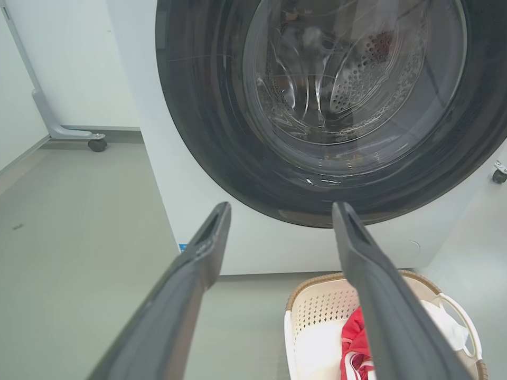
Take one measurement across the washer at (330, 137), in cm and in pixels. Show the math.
Real size ~ 54.9 cm
Opposite edges: (144, 137), (505, 137)
Apparent size = 505 - 144 = 361 px
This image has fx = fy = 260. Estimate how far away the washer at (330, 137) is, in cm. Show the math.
Depth = focal length * real size / apparent size = 260 * 54.9 / 361 = 39.5 cm
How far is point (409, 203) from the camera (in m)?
0.459
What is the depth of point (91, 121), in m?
0.924
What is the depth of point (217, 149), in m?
0.395
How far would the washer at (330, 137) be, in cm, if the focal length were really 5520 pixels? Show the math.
Depth = focal length * real size / apparent size = 5520 * 54.9 / 361 = 839.5 cm
